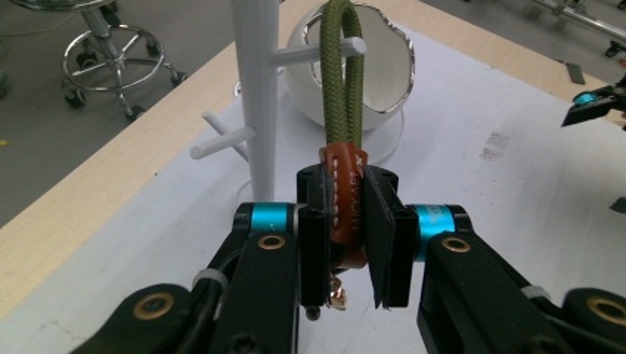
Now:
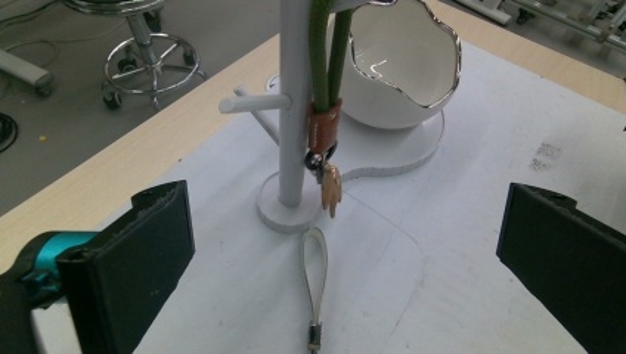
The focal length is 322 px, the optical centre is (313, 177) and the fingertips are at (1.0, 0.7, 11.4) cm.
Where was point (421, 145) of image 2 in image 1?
[382, 145]
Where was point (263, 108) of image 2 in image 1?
[232, 144]
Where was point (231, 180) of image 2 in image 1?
[207, 190]
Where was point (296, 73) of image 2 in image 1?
[257, 110]
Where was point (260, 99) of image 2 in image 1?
[227, 138]
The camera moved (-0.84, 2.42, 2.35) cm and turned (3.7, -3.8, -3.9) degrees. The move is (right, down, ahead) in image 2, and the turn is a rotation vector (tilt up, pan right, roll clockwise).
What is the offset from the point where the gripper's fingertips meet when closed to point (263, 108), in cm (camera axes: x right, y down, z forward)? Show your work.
Same point in image 1: (232, 144)
Lens distortion: small
Corrected for the turn = (232, 144) rotated by (-3.7, 3.8, 3.9) degrees = (256, 161)
Disparity in y = 161 − 108 = 53 px
Pixels from centre = 161 − 177 = -16 px
Depth = (focal length × move down − pixels from centre × move ahead) / disparity = (322 × 2.42 − (-16) × 2.35) / 53 = (779.24 − (-37.6)) / 53 = 816.84 / 53 = 15.4 cm
Right of the camera = (x − centre x) × depth / focal length = (263 − 313) × 15.4 / 322 = -2.4 cm
Down from the camera = (y − centre y) × depth / focal length = (108 − 177) × 15.4 / 322 = -3.3 cm
Offset = (right, down, depth) − fingertips = (-2.4, -3.3, 15.4) − (1.0, 0.7, 11.4) = (-3.4, -4.0, 4.0) cm
Would closing now pinch that exact spot? no
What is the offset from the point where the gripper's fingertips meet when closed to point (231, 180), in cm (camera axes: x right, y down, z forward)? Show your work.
Same point in image 1: (207, 190)
Lens distortion: small
Corrected for the turn = (207, 190) rotated by (-3.7, 3.8, 3.9) degrees = (228, 204)
Disparity in y = 204 − 180 = 24 px
Pixels from centre = 204 − 177 = 27 px
Depth = (focal length × move down − pixels from centre × move ahead) / disparity = (322 × 2.42 − 27 × 2.35) / 24 = (779.24 − 63.45) / 24 = 715.79 / 24 = 29.8 cm
Right of the camera = (x − centre x) × depth / focal length = (231 − 313) × 29.8 / 322 = -7.6 cm
Down from the camera = (y − centre y) × depth / focal length = (180 − 177) × 29.8 / 322 = 0.3 cm
Offset = (right, down, depth) − fingertips = (-7.6, 0.3, 29.8) − (1.0, 0.7, 11.4) = (-8.6, -0.4, 18.4) cm
Would closing now pinch that exact spot? no
